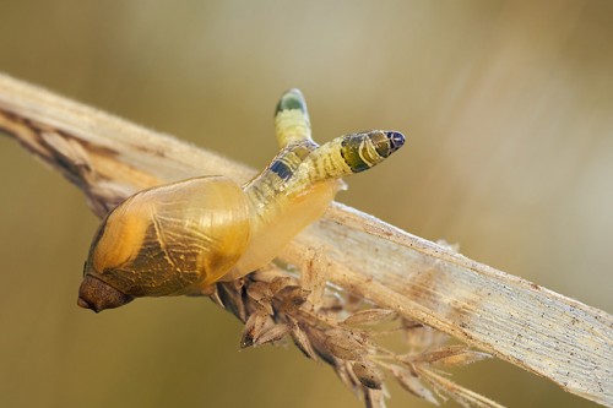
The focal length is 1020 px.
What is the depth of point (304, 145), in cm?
7.3
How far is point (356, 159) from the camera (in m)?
0.07
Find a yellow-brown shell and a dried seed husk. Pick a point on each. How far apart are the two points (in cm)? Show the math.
Yellow-brown shell: pixel (168, 240), depth: about 6.7 cm
Dried seed husk: pixel (369, 317), depth: about 6.6 cm
Offset in the image plane: about 1.4 cm
Depth offset = 6.7 - 6.6 = 0.1 cm
Total distance = sqrt(offset in the image plane^2 + depth offset^2) = sqrt(1.4^2 + 0.1^2) = 1.4 cm
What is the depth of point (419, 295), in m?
0.07
